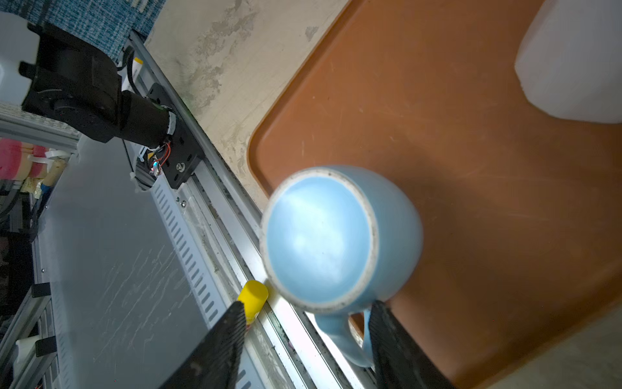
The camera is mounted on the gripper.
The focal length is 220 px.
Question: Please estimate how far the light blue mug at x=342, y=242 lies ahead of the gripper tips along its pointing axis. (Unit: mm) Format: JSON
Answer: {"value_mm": 8}

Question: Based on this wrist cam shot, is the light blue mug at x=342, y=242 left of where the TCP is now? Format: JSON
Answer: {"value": false}

